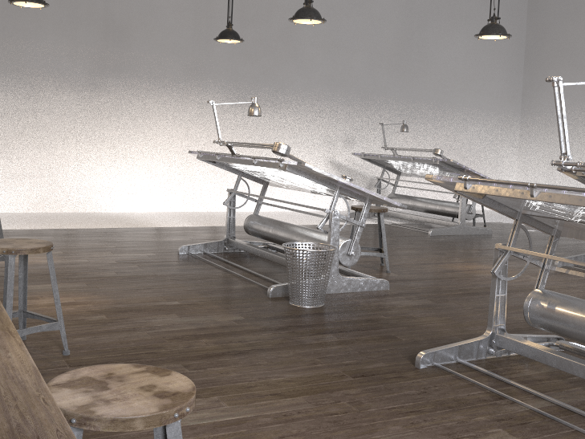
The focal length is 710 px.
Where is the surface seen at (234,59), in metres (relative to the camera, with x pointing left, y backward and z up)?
(0.81, -9.84, 2.24)

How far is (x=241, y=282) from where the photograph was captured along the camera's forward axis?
5.18 metres

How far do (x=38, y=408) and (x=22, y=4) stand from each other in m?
5.23

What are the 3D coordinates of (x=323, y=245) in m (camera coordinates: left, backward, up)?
(-0.23, -5.26, -0.19)

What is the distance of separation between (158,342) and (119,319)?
49 centimetres

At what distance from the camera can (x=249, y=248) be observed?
6.04 metres

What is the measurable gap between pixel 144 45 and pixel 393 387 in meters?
7.15

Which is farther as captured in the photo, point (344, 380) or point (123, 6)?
point (123, 6)

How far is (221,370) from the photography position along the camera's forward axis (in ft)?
10.6

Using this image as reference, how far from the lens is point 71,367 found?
124 inches

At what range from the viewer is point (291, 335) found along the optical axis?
3876 mm

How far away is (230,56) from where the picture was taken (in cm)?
980

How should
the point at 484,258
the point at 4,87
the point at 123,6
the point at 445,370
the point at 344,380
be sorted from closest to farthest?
the point at 344,380, the point at 445,370, the point at 484,258, the point at 4,87, the point at 123,6

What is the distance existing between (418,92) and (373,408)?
362 inches

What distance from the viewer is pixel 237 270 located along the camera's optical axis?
18.5 feet

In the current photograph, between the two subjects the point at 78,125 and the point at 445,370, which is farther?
the point at 78,125

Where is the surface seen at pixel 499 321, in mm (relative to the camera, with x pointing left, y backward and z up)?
(-1045, -3696, -512)

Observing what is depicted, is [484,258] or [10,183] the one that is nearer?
[484,258]

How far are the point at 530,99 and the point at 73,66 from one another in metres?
7.81

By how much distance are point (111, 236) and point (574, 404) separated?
504 centimetres

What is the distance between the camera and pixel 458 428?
9.01ft

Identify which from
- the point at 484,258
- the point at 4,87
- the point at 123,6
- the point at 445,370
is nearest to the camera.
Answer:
the point at 445,370

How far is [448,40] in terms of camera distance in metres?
11.7
